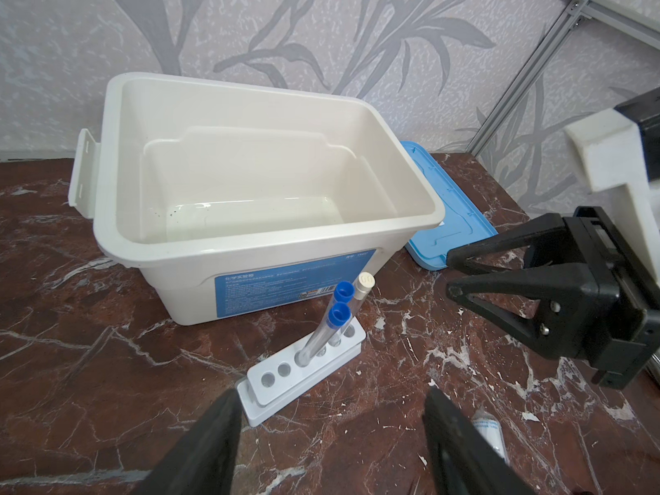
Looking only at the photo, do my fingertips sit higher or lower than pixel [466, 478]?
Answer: In the photo, the fingertips appear higher than pixel [466, 478].
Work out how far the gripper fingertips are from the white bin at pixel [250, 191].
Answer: Something like 40.8 cm.
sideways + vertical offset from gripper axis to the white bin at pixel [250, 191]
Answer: Move 13.0 cm to the left and 4.1 cm down.
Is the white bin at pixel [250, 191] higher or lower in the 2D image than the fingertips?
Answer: The white bin at pixel [250, 191] is higher in the 2D image.
